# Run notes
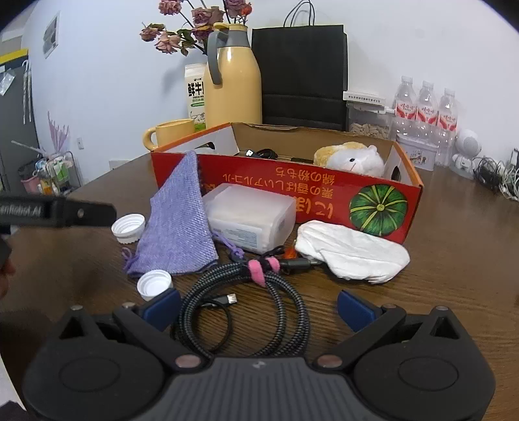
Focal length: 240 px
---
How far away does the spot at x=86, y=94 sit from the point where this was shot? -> Roughly 966 mm
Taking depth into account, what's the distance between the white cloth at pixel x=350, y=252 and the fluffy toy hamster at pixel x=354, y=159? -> Roughly 131 mm
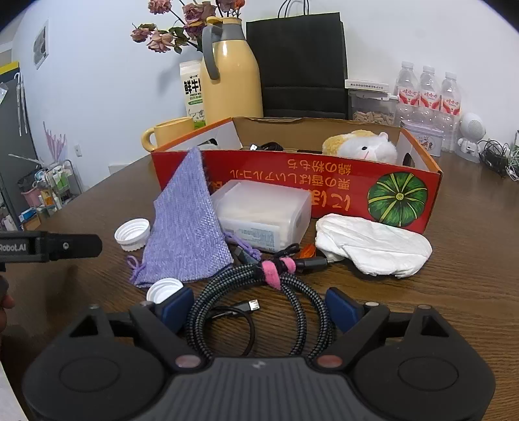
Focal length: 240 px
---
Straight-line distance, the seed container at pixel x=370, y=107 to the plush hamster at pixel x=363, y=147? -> Roughly 315 mm
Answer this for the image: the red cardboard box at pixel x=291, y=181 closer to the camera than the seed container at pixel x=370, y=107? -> Yes
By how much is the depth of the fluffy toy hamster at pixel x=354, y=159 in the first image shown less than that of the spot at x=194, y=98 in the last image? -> 298 mm
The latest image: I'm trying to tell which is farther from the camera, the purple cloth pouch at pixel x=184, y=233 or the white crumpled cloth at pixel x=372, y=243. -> The purple cloth pouch
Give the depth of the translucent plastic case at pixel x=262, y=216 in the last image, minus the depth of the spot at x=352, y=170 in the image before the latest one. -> -67 mm
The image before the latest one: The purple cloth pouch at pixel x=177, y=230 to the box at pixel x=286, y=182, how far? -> Roughly 117 mm
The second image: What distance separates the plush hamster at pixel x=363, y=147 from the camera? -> Roughly 244 mm
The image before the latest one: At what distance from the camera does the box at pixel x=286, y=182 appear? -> Roughly 238 mm
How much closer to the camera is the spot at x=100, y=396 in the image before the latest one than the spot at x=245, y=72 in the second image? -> 391 mm
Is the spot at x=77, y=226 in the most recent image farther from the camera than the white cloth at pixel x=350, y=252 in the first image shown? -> Yes
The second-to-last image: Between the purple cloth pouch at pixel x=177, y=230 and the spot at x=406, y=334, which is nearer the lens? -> The spot at x=406, y=334
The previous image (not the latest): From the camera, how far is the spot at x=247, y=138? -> Roughly 462 mm
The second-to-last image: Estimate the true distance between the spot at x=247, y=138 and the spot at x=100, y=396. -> Roughly 485 mm
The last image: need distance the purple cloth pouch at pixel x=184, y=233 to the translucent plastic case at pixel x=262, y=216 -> Roughly 73 mm
